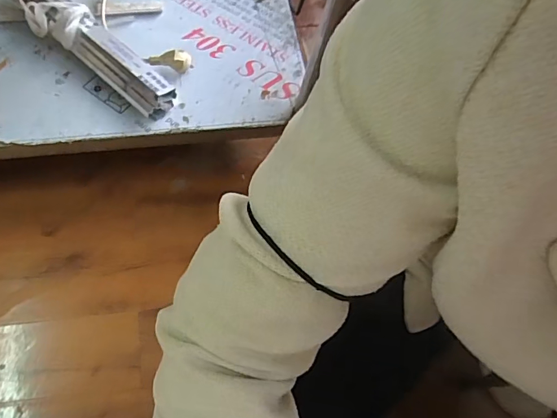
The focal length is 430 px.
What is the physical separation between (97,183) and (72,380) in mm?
391

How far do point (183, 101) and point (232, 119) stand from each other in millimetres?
91

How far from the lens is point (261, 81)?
787 mm

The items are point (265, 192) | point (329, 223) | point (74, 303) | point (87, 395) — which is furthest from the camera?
point (74, 303)

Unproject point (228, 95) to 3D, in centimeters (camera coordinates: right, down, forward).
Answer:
(-9.3, -20.1, 76.9)

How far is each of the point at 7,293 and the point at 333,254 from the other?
2.466 ft

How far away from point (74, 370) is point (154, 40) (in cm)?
62.4

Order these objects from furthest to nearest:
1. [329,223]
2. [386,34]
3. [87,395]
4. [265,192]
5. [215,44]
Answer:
1. [215,44]
2. [87,395]
3. [265,192]
4. [329,223]
5. [386,34]

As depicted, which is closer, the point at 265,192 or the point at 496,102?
the point at 496,102

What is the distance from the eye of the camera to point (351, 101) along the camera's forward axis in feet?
0.581

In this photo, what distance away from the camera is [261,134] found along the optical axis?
2.505ft

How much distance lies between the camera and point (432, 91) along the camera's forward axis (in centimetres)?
16.1

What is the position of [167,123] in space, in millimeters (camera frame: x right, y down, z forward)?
(-193, -146, 719)

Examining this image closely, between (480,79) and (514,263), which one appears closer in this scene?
(480,79)

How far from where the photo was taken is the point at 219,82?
776 mm

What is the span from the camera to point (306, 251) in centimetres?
20.8

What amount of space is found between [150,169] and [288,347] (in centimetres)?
70.5

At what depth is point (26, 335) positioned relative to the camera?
0.694 m

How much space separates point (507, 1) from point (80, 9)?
80.4cm

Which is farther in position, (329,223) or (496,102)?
(329,223)

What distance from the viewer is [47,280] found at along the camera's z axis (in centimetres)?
74.0

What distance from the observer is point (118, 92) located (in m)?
0.721

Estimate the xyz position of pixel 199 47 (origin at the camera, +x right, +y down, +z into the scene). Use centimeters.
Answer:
(-15.3, -30.1, 80.7)
